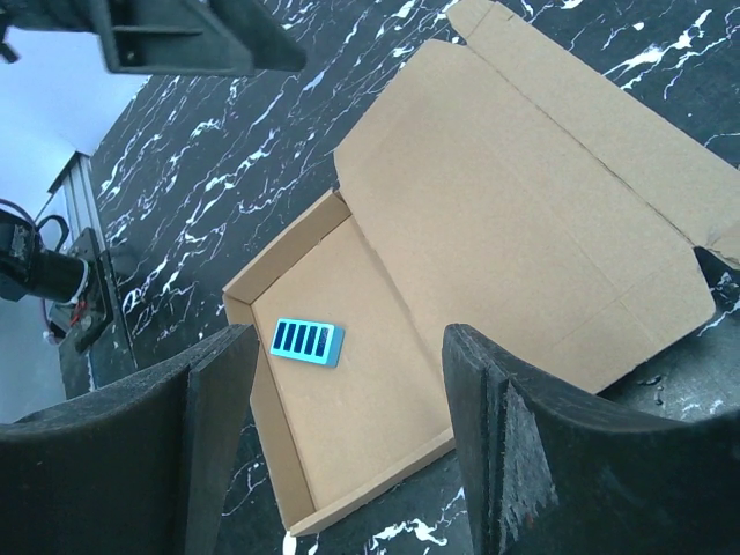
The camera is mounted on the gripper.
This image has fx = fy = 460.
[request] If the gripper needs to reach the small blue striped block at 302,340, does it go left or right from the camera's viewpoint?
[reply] left
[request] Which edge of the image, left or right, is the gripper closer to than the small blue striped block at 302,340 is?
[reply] right
